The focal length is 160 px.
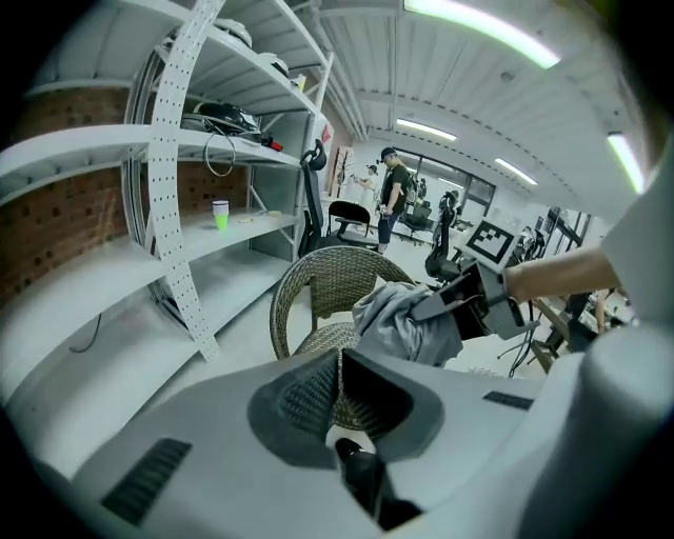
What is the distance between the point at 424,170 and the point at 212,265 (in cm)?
536.7

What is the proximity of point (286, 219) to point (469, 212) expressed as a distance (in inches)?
213.60

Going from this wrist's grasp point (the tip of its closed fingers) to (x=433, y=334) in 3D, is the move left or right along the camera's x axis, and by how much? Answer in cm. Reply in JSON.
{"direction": "right", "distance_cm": 13.1}

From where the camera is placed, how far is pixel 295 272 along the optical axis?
466 millimetres

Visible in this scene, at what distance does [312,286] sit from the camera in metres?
0.541

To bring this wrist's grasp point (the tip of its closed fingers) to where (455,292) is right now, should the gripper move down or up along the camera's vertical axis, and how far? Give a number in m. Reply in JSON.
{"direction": "up", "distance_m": 0.026}

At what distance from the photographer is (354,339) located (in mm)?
599

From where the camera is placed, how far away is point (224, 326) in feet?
2.851

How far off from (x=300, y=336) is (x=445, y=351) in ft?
3.089

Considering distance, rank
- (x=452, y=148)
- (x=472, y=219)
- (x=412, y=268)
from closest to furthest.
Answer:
1. (x=412, y=268)
2. (x=452, y=148)
3. (x=472, y=219)

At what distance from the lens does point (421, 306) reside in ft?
0.698

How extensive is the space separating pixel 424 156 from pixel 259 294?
525.6 centimetres

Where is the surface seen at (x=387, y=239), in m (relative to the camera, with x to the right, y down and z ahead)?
(0.741, -0.487, 2.270)

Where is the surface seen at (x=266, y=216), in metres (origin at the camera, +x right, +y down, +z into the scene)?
(-0.510, -0.408, 1.065)

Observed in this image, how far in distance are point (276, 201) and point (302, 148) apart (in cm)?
50.4

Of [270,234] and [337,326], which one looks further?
[270,234]

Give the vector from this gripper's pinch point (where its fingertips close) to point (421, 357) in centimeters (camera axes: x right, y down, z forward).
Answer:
(11.2, 6.8, 8.4)

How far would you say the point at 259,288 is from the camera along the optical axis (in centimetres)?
103.2

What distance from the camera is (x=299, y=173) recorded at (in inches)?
45.48

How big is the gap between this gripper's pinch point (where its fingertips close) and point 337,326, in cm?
56.1

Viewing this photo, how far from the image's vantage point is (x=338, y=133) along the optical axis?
9.276 ft

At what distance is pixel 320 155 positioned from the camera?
0.791 m

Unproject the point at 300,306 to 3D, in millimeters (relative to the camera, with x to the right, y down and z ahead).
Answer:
(-291, 278, 1235)

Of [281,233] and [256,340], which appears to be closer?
[256,340]

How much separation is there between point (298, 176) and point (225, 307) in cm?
111.3

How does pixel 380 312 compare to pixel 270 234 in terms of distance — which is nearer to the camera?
pixel 380 312

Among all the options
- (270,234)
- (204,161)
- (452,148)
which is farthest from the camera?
(452,148)
